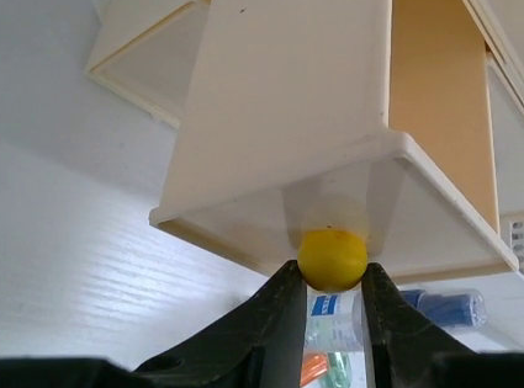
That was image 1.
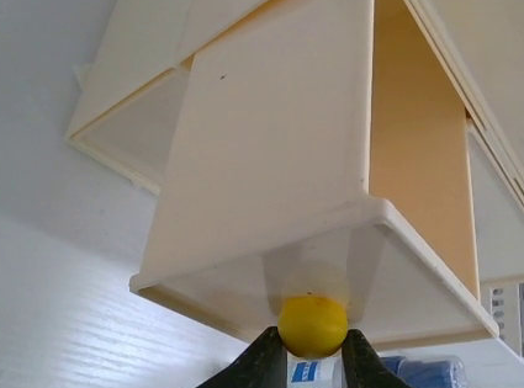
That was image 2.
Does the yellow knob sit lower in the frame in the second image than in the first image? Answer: yes
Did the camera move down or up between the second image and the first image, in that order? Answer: down
